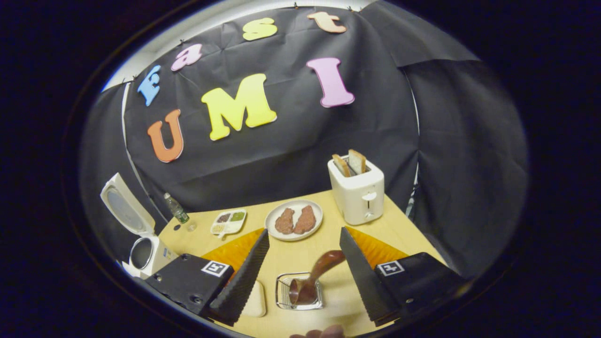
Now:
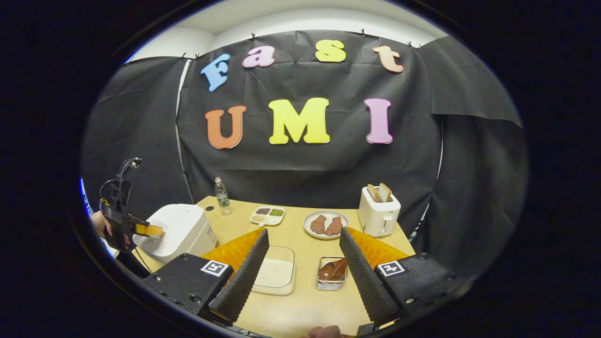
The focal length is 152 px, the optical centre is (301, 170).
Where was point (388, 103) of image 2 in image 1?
[336, 61]
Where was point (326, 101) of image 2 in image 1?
[262, 76]
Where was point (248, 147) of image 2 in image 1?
[193, 151]
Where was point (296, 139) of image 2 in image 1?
[237, 126]
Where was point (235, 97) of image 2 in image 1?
[169, 103]
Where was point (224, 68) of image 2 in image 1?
[156, 79]
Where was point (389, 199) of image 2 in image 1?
[366, 168]
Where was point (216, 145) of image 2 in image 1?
[164, 160]
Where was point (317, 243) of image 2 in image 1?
[286, 248]
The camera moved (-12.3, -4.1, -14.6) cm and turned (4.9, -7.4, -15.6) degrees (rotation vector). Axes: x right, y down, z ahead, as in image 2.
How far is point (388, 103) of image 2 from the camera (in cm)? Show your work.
In image 1: (336, 61)
Lens distortion: too large to triangulate
Depth ≈ 72.2 cm
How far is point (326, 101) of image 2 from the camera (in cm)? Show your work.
In image 1: (262, 76)
Lens distortion: too large to triangulate
Depth ≈ 79.5 cm
